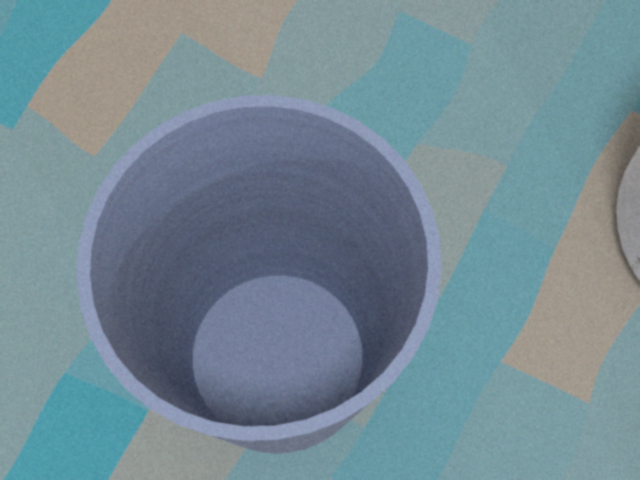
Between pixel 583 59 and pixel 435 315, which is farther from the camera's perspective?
pixel 583 59

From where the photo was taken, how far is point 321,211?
301 millimetres

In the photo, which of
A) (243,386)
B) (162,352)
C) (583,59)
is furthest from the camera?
(583,59)

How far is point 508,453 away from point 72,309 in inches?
5.56

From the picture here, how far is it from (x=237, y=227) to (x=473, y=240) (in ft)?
0.271

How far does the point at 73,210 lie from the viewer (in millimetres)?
357

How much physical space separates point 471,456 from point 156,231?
0.119m

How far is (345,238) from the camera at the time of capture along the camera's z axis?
30.6cm

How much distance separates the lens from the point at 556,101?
0.368 meters

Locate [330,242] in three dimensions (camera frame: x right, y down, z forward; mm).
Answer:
(3, 1, 314)

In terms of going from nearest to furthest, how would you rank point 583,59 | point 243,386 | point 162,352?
point 162,352, point 243,386, point 583,59

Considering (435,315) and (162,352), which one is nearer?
(162,352)

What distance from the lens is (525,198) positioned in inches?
14.04

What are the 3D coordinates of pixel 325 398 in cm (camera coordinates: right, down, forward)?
(0.2, 4.8, 33.1)

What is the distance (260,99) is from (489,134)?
124 millimetres

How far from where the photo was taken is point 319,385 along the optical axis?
0.332m

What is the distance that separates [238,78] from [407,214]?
0.131 m

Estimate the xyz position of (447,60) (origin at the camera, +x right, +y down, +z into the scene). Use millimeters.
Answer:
(43, -61, 374)

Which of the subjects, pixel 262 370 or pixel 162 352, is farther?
pixel 262 370

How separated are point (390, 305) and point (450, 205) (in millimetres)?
74

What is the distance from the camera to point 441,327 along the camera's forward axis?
1.123 feet

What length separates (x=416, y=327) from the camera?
243 mm

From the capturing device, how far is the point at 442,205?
356 mm
